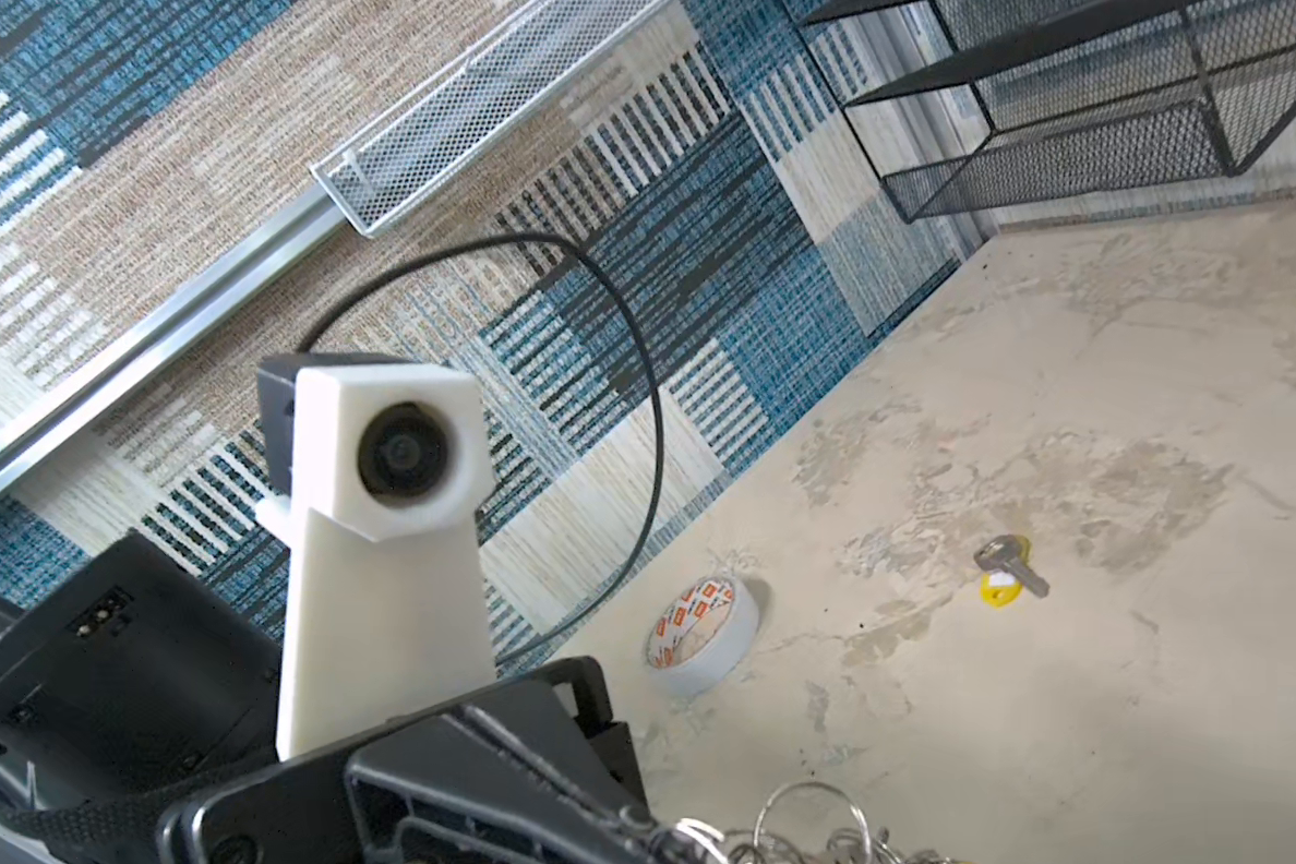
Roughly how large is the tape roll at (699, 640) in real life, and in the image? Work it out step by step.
Real size ≈ 8.6 cm
Edge pixels: (656, 679), (749, 592)
Apparent size = √((749 - 656)² + (679 - 592)²) = 127 px
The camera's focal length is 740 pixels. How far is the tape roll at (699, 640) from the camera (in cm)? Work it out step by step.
Distance from the camera = focal length · real size / apparent size = 740 · 8.6 / 127 = 50.1 cm
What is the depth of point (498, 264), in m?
0.666
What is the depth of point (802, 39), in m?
0.688
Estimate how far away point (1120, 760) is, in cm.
29.9
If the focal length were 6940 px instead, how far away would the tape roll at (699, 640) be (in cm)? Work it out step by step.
Distance from the camera = focal length · real size / apparent size = 6940 · 8.6 / 127 = 470.0 cm
